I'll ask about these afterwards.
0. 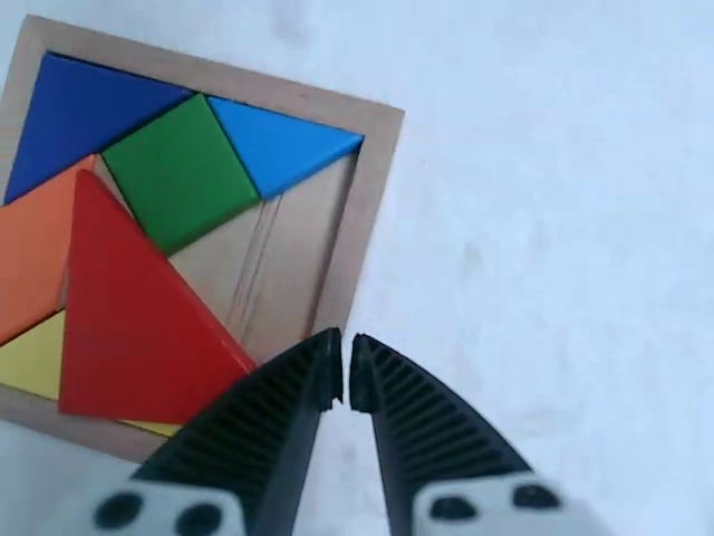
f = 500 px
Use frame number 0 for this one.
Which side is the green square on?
left
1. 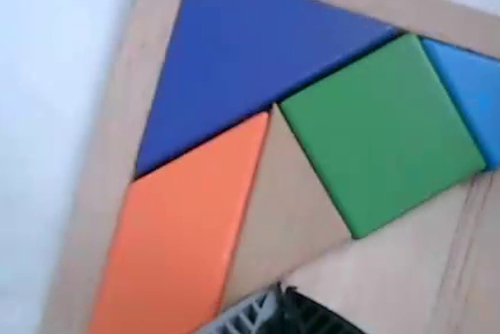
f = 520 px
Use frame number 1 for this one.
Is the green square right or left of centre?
right
